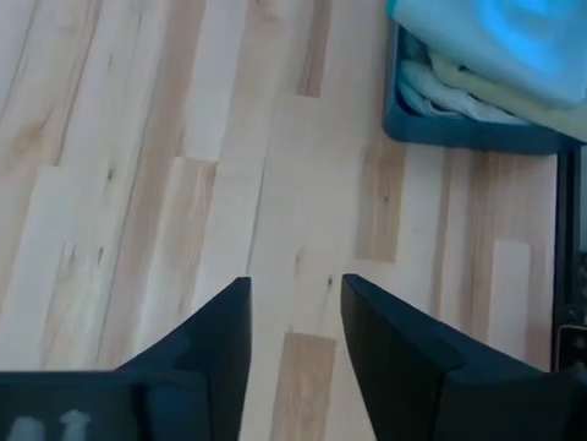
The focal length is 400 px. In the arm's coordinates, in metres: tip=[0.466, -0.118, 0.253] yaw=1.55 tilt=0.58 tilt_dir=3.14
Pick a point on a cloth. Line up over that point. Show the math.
Cloth: at (527, 42)
Going straight down, the gripper lands at: (274, 311)
Gap right in the image ≈ 0.181 m
Gap up in the image ≈ 0.185 m
Image right, in the arm's axes = (cos(yaw), sin(yaw)) = (cos(1.55), sin(1.55)) = (0.021, 1.000)
Image up, in the arm's axes = (-sin(yaw), cos(yaw)) = (-1.000, 0.021)
Move = gap right × image right + gap up × image up = 0.181 × (0.021, 1.000) + 0.185 × (-1.000, 0.021) = (-0.181, 0.185) m
Target = tip + move = (0.466, -0.118) + (-0.181, 0.185) = (0.285, 0.067) m
Distance to move = √((-0.181)² + 0.185²) = 0.259 m
Lined up before the move (within 0.02 m)? 0.259 ≥ 0.02, so no
